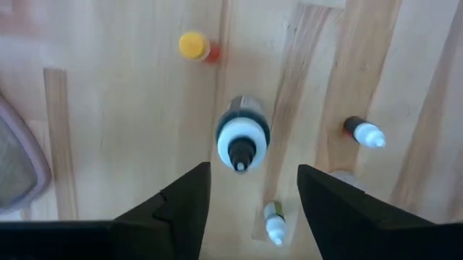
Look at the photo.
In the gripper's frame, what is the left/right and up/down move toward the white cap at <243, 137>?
Left by 0.5 cm and up by 1.2 cm.
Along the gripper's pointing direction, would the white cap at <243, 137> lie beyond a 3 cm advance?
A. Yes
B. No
B
